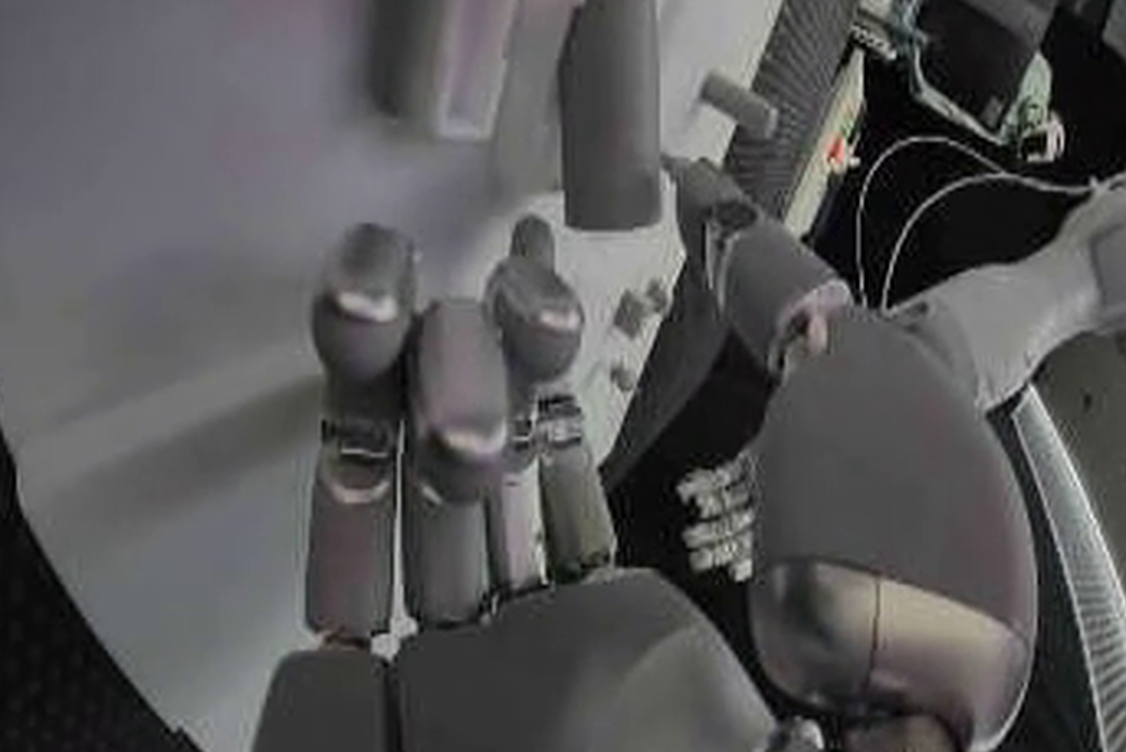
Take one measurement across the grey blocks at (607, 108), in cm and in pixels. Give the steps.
Real span: about 3.0 cm
Edges: (559, 109), (657, 107)
Span in pixels = sqrt((657 - 559)^2 + (109 - 107)^2) = 98 px
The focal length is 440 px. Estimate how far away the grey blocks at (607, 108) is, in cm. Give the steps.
Depth = focal length * real span / span in pixels = 440 * 3.0 / 98 = 13.5 cm
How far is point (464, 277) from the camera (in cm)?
15.6
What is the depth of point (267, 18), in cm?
6.5
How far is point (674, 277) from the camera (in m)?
0.360
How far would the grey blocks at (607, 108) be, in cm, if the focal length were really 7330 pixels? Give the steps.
Depth = focal length * real span / span in pixels = 7330 * 3.0 / 98 = 224.4 cm
